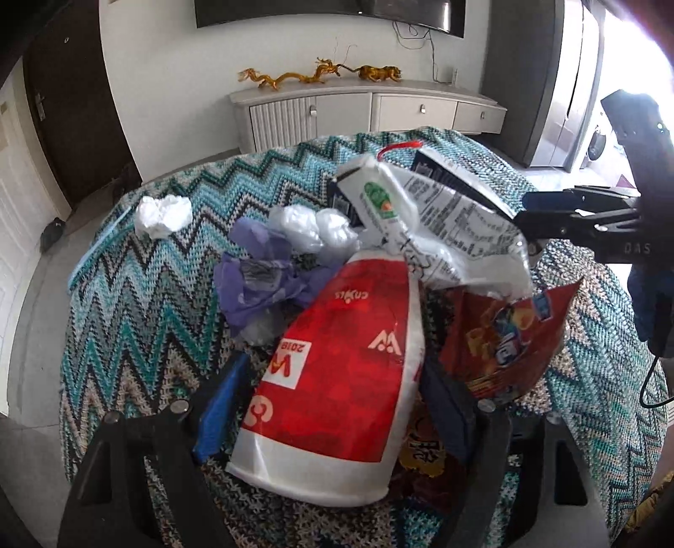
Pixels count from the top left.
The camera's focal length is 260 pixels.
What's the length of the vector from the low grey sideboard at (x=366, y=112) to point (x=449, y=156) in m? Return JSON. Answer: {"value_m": 1.000}
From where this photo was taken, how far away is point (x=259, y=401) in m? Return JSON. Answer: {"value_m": 0.087}
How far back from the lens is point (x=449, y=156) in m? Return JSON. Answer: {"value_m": 0.304}
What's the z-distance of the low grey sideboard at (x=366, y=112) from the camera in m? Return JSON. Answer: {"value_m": 1.056}
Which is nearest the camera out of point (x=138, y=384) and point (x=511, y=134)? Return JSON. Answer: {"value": "point (x=138, y=384)"}
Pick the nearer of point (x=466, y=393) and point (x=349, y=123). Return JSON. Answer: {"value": "point (x=466, y=393)"}
